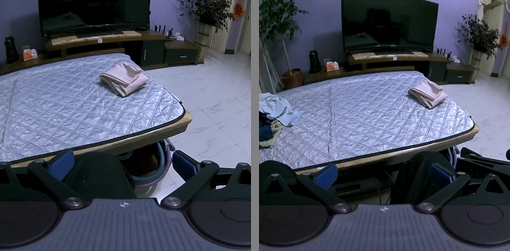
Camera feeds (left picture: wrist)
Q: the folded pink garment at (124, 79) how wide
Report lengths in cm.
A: 15.0 cm
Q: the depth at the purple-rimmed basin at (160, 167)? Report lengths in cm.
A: 72.1 cm
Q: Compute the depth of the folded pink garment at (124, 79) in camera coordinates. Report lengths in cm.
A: 65.7 cm
